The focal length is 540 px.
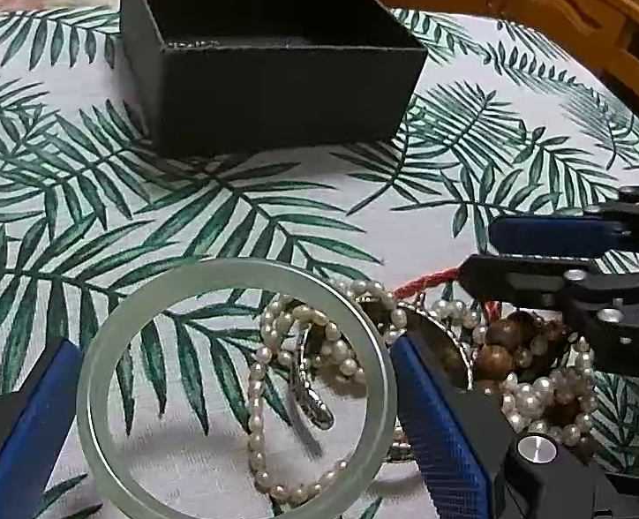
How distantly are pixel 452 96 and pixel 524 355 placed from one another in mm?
201

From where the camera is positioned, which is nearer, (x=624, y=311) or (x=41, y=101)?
(x=624, y=311)

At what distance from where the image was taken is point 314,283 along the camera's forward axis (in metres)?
0.133

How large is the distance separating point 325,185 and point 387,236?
0.038 metres

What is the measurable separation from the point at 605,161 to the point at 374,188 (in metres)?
0.196

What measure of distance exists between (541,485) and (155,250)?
0.536 feet

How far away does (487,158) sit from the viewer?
0.299m

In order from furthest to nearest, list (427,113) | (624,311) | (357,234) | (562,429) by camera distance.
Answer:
(427,113) → (357,234) → (562,429) → (624,311)

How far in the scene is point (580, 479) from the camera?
7.2 centimetres

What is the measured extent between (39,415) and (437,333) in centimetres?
13.7

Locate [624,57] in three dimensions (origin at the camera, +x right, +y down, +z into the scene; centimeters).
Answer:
(75.8, -45.5, 110.2)

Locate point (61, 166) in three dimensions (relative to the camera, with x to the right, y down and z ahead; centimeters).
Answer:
(-11.1, -3.9, 21.3)

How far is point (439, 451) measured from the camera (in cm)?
9.1

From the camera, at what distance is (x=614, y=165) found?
341 mm

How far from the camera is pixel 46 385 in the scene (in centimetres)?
9.2

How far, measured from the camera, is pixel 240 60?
20.5 cm

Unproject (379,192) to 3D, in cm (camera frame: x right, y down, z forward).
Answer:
(2.8, -3.1, 25.4)

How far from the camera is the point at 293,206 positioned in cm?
23.3

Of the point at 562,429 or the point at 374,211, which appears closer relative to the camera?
the point at 562,429

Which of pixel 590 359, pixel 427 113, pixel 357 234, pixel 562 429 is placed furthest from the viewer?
pixel 427 113

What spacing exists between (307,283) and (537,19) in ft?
4.755

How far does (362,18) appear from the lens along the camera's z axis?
0.926ft

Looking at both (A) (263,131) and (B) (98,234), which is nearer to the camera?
(B) (98,234)
